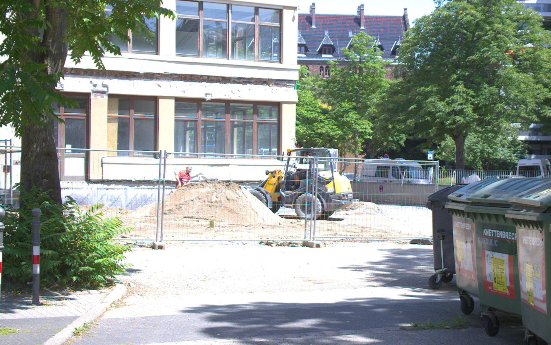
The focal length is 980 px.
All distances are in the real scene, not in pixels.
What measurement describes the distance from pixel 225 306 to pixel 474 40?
4340 centimetres

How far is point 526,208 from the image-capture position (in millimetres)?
7691

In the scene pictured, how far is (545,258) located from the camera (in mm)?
7178

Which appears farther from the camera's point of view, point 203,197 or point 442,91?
point 442,91

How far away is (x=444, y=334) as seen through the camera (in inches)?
375

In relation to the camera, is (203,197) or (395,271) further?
(203,197)

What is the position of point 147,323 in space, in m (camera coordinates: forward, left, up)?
(9.95, 1.28, -1.55)

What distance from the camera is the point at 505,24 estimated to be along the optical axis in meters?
51.5

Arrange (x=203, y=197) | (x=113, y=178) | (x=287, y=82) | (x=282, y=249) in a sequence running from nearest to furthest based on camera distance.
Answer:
(x=282, y=249)
(x=203, y=197)
(x=113, y=178)
(x=287, y=82)

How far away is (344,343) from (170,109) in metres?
32.6

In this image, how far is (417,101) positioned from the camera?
53.1 m

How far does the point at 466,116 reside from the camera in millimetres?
50845

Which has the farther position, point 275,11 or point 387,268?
point 275,11

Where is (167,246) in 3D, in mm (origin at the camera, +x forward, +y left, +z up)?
(20226, 2181, -1573)

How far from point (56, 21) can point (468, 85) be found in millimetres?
40581

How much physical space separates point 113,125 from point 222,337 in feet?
103

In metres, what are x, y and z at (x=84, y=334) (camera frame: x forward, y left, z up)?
(8.88, 1.71, -1.48)

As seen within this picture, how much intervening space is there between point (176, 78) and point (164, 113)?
152 centimetres

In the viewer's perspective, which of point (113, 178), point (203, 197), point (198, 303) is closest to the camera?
point (198, 303)

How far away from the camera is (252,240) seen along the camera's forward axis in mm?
22687

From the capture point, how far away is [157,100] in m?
42.7

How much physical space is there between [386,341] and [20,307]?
3988 mm

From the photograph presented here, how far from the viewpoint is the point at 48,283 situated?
11564 millimetres
